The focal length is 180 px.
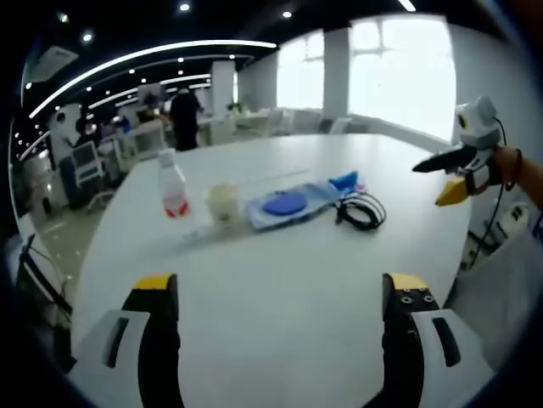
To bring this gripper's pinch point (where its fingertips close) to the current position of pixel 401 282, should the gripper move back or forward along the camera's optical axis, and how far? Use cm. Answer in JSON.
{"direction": "back", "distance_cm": 4.6}

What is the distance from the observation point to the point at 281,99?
13.423ft

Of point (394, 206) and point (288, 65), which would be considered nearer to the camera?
point (394, 206)

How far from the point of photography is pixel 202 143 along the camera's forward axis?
2.844 m

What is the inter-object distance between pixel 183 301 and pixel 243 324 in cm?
9.5

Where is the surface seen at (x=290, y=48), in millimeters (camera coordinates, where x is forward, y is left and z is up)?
(3157, -276, 3575)

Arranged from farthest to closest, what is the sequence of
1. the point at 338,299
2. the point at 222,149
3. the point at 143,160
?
the point at 143,160 > the point at 222,149 > the point at 338,299

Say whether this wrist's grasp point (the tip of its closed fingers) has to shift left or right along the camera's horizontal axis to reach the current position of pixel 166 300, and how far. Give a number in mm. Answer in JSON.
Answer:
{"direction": "left", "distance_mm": 55}

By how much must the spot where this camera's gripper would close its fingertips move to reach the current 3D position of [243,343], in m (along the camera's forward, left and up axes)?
(0.037, 0.040, -0.122)

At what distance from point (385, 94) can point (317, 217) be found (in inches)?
101.49

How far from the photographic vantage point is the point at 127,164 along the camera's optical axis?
2.026 metres

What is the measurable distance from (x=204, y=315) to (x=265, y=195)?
13.18 inches

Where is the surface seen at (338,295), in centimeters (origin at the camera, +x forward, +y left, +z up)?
(22.4, -8.7, -13.9)

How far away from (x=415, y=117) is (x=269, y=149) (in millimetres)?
2115

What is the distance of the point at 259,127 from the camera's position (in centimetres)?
325.2

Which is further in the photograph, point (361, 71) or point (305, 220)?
point (361, 71)

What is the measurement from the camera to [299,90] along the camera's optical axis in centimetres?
346.8

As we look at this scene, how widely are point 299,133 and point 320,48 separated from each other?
2.054 metres

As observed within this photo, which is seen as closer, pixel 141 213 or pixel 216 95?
pixel 141 213

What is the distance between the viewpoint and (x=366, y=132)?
7.924 feet

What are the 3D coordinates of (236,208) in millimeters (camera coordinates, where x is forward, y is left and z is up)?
(328, 79, -18)

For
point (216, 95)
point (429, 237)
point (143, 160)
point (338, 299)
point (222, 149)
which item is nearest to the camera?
point (338, 299)

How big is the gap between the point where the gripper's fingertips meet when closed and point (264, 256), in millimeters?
177

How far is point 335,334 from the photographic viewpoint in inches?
6.70

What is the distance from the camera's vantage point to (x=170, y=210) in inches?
10.51

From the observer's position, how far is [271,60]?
3.860 metres

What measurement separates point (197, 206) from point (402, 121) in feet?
8.494
